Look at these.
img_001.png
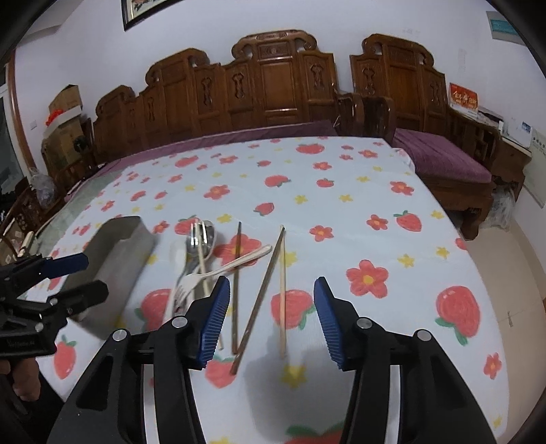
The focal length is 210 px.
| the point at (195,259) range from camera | 11.2in |
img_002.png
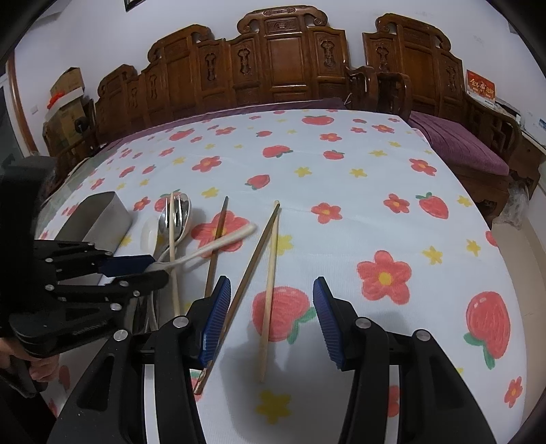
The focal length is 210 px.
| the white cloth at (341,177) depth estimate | 10.9in |
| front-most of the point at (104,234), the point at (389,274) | The point at (389,274) |
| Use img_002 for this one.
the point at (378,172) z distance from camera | 10.9in |
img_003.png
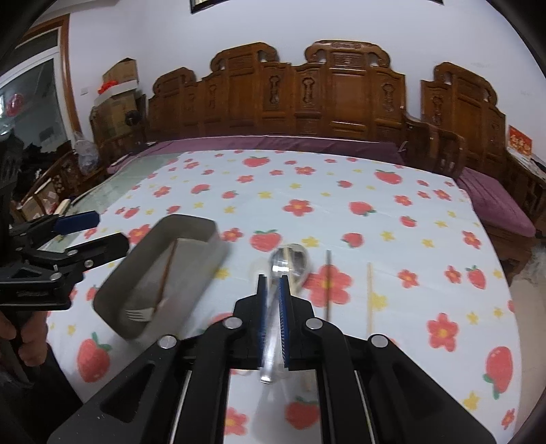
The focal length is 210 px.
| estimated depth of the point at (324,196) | 17.0in |
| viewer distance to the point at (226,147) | 44.6in |
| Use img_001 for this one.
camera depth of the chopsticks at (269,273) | 10.3in |
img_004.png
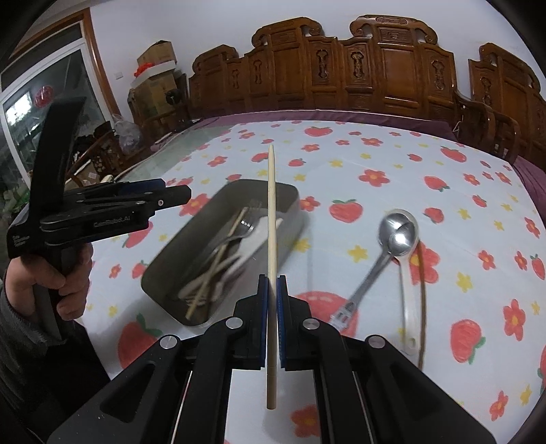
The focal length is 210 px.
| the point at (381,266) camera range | 8.5in |
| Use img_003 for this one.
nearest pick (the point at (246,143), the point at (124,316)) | The point at (124,316) |
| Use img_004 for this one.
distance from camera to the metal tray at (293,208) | 9.4in |
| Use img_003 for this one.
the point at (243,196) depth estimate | 17.9in |
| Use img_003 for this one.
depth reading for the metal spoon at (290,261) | 10.5in |
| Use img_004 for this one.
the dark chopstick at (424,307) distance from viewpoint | 6.6in |
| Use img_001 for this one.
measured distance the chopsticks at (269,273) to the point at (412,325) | 7.4in |
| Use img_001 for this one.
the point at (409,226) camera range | 11.3in |
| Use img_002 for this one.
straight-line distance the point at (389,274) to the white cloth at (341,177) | 6.1in |
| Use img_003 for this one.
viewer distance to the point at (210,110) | 52.8in |
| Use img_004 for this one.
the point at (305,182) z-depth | 14.4in |
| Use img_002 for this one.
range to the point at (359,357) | 2.3in |
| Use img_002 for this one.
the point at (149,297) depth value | 6.9in |
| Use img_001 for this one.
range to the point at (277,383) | 6.4in |
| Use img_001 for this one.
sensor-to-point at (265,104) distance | 43.9in |
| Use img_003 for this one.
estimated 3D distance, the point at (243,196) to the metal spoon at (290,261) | 9.3in |
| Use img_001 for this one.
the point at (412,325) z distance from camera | 6.9in |
